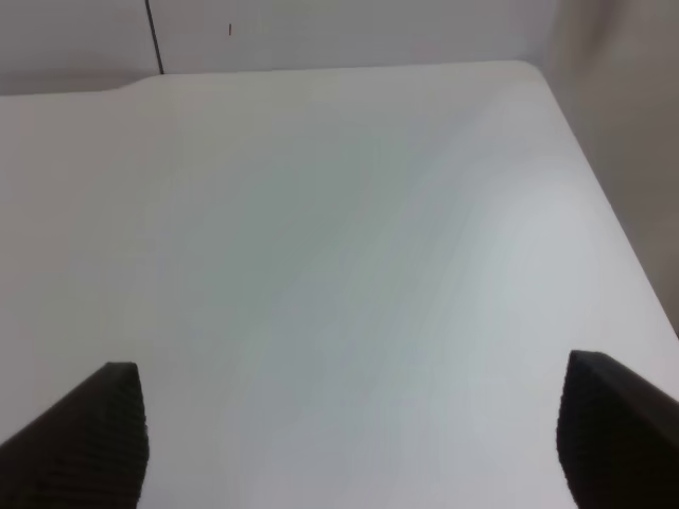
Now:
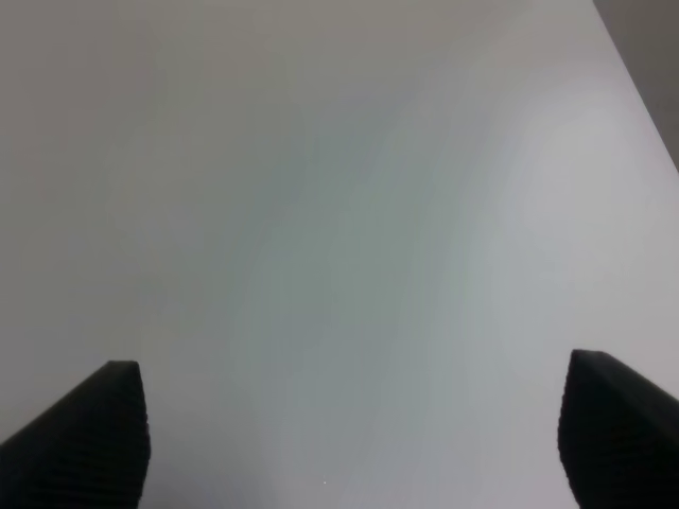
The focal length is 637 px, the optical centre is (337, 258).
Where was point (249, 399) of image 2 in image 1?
[236, 477]
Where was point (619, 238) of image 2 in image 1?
[582, 318]
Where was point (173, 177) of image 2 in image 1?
[167, 263]
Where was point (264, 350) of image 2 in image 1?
[251, 428]
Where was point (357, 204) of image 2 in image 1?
[339, 286]
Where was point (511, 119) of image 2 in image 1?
[481, 207]
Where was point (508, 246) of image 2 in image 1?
[480, 326]
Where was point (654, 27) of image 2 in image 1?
[614, 118]
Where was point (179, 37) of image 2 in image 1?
[176, 132]
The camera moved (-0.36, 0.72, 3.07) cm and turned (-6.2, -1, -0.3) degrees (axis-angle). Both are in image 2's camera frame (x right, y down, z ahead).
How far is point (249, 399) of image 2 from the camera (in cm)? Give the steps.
Match in image 1: (236, 477)
Lens distortion: small
Corrected for the turn = (236, 477) rotated by (6.2, 1, 0.3) degrees = (249, 401)
Parallax in y = 401 - 399 = 2 px, too small to triangulate
Depth ≈ 34.7 cm
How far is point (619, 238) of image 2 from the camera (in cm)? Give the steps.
Match in image 1: (582, 318)
Lens distortion: small
Corrected for the turn = (582, 318) rotated by (6.2, 1, 0.3) degrees = (594, 250)
Parallax in x = 594 - 619 = -25 px
Pixels from centre = 594 - 337 = 257 px
Depth = (focal length × move right - pixels from centre × move ahead) / parallax = (637 × (-0.36) - 257 × 3.07) / (-25) = (-229.32 - 788.99) / (-25) = -1018.31 / (-25) = 40.7 cm
